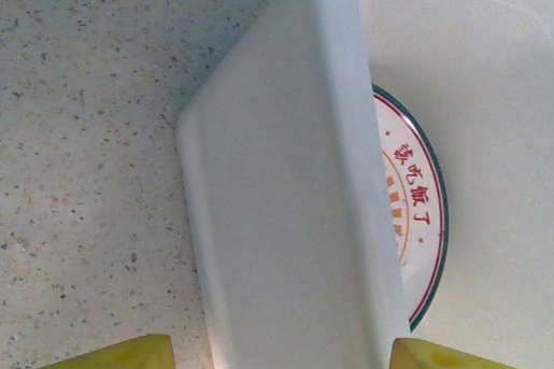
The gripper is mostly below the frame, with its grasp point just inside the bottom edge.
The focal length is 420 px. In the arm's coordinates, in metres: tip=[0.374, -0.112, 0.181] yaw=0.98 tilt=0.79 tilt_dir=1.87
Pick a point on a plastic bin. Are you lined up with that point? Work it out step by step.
Plastic bin: pixel (496, 45)
Going straight down, the gripper lands at: (121, 294)
Error right in the picture: about 0.186 m
Error up in the picture: about 0.149 m
Picture right, in the arm's axes = (cos(yaw), sin(yaw)) = (cos(0.98), sin(0.98)) = (0.557, 0.830)
Picture up, in the arm's axes = (-sin(yaw), cos(yaw)) = (-0.830, 0.557)
Move = error right * picture right + error up * picture up = 0.186 * (0.557, 0.830) + 0.149 * (-0.830, 0.557) = (-0.020, 0.237) m
Target = tip + move = (0.374, -0.112) + (-0.020, 0.237) = (0.354, 0.125) m
Distance to move = sqrt((-0.020)^2 + 0.237^2) = 0.238 m
Lined up (within 0.02 m)? 0.238 >= 0.02, so no
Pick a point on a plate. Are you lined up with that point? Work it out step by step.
Plate: pixel (412, 169)
Going straight down, the gripper lands at: (121, 294)
Error right in the picture: about 0.184 m
Error up in the picture: about 0.084 m
Picture right, in the arm's axes = (cos(yaw), sin(yaw)) = (cos(0.98), sin(0.98)) = (0.557, 0.830)
Picture up, in the arm's axes = (-sin(yaw), cos(yaw)) = (-0.830, 0.557)
Move = error right * picture right + error up * picture up = 0.184 * (0.557, 0.830) + 0.084 * (-0.830, 0.557) = (0.033, 0.200) m
Target = tip + move = (0.374, -0.112) + (0.033, 0.200) = (0.407, 0.088) m
Distance to move = sqrt(0.033^2 + 0.200^2) = 0.203 m
Lined up (within 0.02 m)? 0.203 >= 0.02, so no
